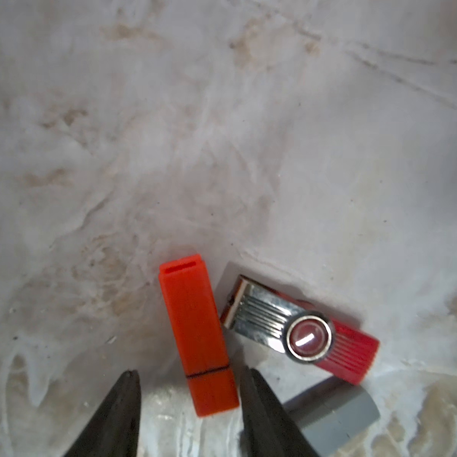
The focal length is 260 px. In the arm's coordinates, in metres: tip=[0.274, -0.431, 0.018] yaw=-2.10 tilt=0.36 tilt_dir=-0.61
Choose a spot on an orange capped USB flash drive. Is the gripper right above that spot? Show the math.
Orange capped USB flash drive: at (197, 336)
Spot straight below the gripper: (193, 379)
Gap right in the picture: about 0.001 m
Gap up in the picture: about 0.019 m
Picture right, in the arm's axes = (cos(yaw), sin(yaw)) = (cos(-2.10), sin(-2.10)) = (-0.505, -0.863)
Picture up, in the arm's axes = (-sin(yaw), cos(yaw)) = (0.863, -0.505)
Move = gap right * picture right + gap up * picture up = 0.001 * (-0.505, -0.863) + 0.019 * (0.863, -0.505) = (0.016, -0.010) m
Goal = tip + move = (0.274, -0.431) + (0.016, -0.010) = (0.290, -0.441) m
Distance to move = sqrt(0.016^2 + (-0.010)^2) = 0.019 m
Lined up (within 0.02 m)? 0.019 < 0.02, so yes
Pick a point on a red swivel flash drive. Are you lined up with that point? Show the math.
Red swivel flash drive: at (298, 332)
Spot straight below the gripper: (193, 379)
Gap right in the picture: about 0.035 m
Gap up in the picture: about 0.019 m
Picture right, in the arm's axes = (cos(yaw), sin(yaw)) = (cos(-2.10), sin(-2.10)) = (-0.505, -0.863)
Picture up, in the arm's axes = (-sin(yaw), cos(yaw)) = (0.863, -0.505)
Move = gap right * picture right + gap up * picture up = 0.035 * (-0.505, -0.863) + 0.019 * (0.863, -0.505) = (-0.001, -0.040) m
Goal = tip + move = (0.274, -0.431) + (-0.001, -0.040) = (0.273, -0.471) m
Distance to move = sqrt((-0.001)^2 + (-0.040)^2) = 0.040 m
Lined up (within 0.02 m)? 0.040 >= 0.02, so no
